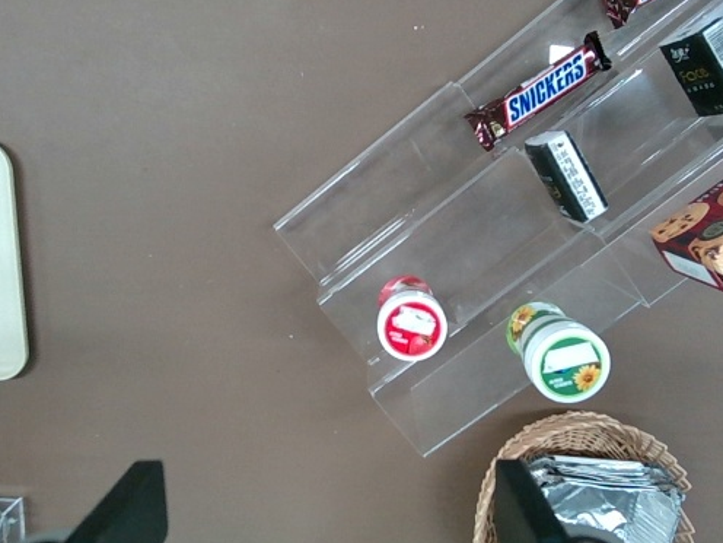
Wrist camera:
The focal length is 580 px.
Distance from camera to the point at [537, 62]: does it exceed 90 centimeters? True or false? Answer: False.
